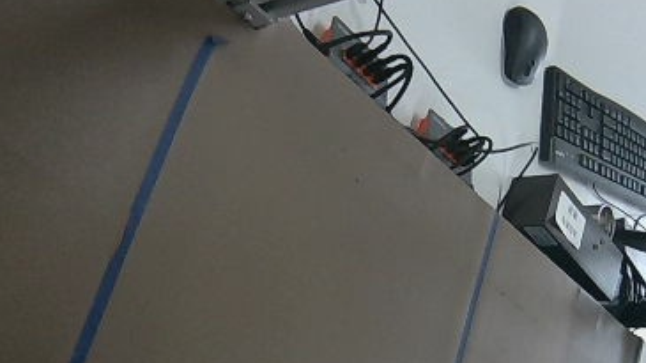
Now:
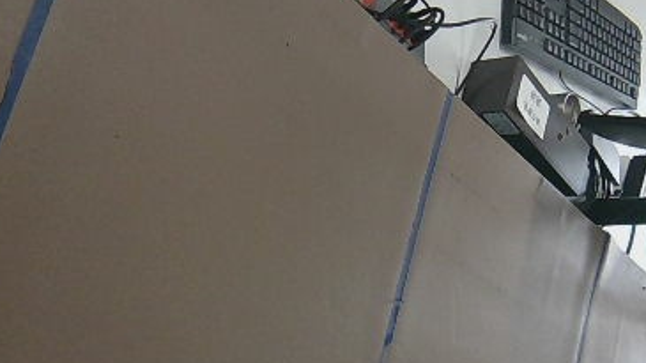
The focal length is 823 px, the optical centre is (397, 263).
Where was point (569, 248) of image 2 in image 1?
[604, 355]
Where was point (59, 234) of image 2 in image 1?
[159, 358]
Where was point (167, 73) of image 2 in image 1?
[254, 212]
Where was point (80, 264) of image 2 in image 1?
out of view
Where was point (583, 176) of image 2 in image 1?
[615, 281]
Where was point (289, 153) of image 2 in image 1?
[354, 276]
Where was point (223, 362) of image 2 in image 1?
out of view
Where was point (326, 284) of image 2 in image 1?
out of view
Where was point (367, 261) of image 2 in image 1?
out of view
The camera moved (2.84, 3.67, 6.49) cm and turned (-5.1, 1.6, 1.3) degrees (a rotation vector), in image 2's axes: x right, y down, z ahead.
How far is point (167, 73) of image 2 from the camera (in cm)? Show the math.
Same point in image 1: (254, 212)
Lens distortion: small
Corrected for the turn = (254, 212) rotated by (5.1, -1.6, -1.3) degrees = (227, 141)
Disparity in y = 141 - 73 = 68 px
Pixels from centre = 141 - 263 = -122 px
Depth = (focal length · move down - pixels from centre · move ahead) / disparity = (823 · 3.67 - (-122) · 6.49) / 68 = (3020.41 - (-791.78)) / 68 = 3812.19 / 68 = 56.1 cm
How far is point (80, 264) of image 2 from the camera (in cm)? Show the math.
Same point in image 1: out of view, so can't triangulate
Depth ≈ 51.9 cm
